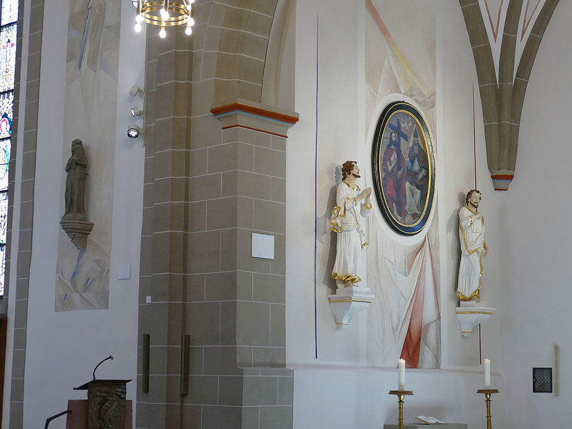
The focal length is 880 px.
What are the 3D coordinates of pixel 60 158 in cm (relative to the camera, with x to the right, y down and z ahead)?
(-246, -61, 963)

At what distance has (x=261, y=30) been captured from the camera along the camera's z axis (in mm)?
7988

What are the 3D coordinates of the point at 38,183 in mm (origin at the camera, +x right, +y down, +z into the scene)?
(-2750, -344, 9836)

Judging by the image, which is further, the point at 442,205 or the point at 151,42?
the point at 442,205

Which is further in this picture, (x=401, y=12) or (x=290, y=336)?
(x=401, y=12)

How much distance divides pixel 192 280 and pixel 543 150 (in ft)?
17.5

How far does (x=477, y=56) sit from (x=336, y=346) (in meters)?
4.68

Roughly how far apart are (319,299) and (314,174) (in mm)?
1185

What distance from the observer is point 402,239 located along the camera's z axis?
374 inches

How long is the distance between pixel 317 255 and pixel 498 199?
148 inches

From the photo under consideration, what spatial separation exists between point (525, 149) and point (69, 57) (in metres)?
5.65

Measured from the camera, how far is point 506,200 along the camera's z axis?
1115cm

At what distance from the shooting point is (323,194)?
8.48 m

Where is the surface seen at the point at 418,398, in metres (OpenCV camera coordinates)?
(1.39, 1.93, 9.28)

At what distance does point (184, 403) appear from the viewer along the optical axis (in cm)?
757

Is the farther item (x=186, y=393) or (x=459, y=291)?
(x=459, y=291)

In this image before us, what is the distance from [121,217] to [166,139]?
120 cm

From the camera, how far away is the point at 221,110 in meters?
7.70

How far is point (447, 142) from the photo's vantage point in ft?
34.3

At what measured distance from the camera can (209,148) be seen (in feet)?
25.6

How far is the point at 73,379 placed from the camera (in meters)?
8.86
